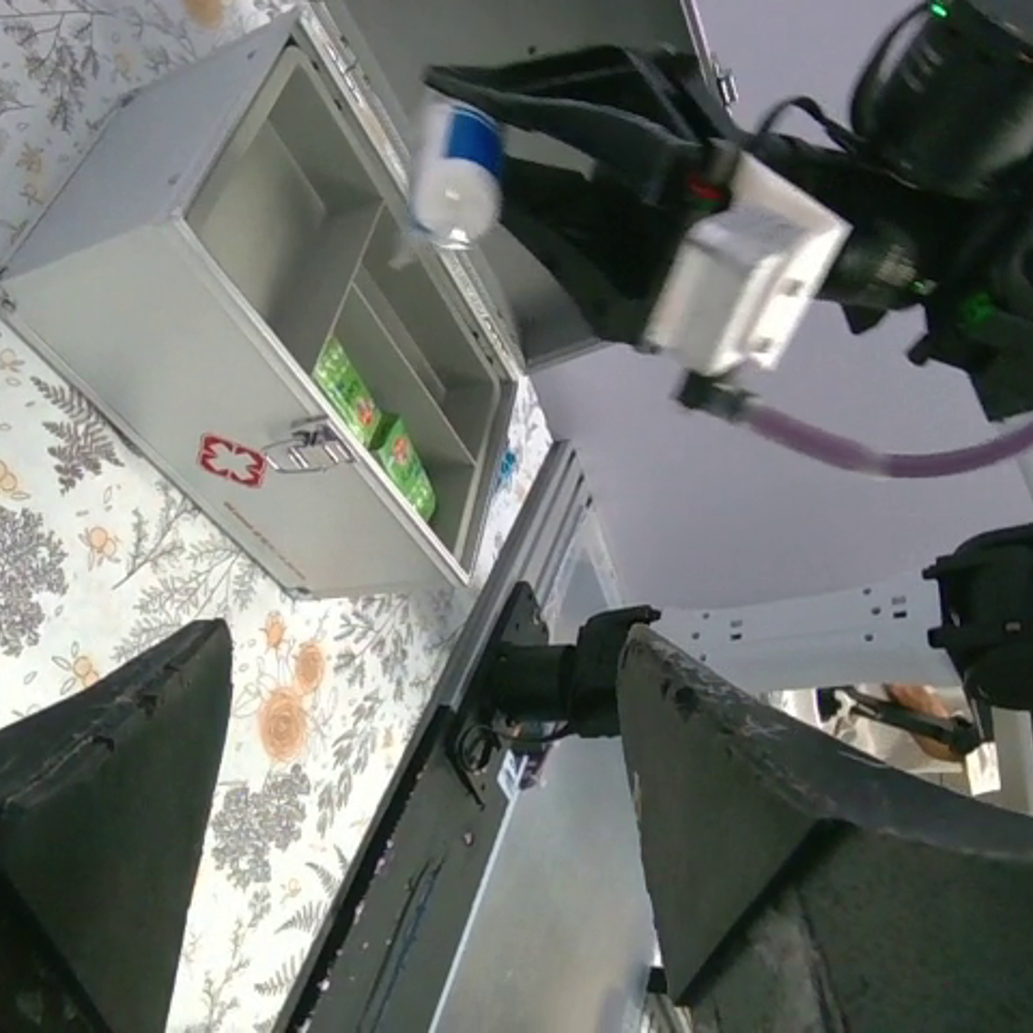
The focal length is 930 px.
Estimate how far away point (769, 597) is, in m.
1.024
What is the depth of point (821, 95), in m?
0.715
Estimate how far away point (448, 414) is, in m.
0.571
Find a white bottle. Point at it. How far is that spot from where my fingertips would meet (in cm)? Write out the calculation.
Where the fingertips would meet: at (416, 643), depth ≈ 14.9 cm
White bottle: at (455, 192), depth ≈ 32.0 cm
Ahead = object depth - fingertip depth = 32.0 - 14.9 = 17.1 cm
Right of the fingertips ≈ 1.1 cm
Down from the fingertips ≈ -13.4 cm
Straight-line distance = sqrt(ahead^2 + right^2 + down^2) = sqrt(17.1^2 + 1.1^2 + (-13.4)^2) = 21.8 cm
